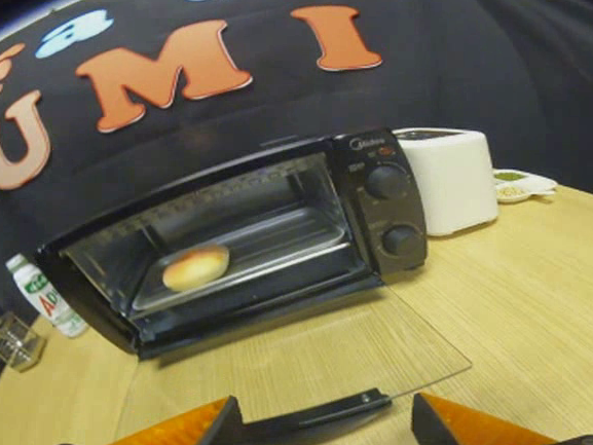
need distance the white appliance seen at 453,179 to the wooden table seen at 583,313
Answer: Around 24.0 centimeters.
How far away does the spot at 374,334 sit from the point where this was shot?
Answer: The depth is 26.1 centimeters.
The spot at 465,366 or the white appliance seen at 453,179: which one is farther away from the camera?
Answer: The white appliance seen at 453,179 sits farther back.
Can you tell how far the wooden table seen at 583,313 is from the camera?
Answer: Looks like 18.7 centimeters.
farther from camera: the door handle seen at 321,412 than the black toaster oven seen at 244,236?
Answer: No
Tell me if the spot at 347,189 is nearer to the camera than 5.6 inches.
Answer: No
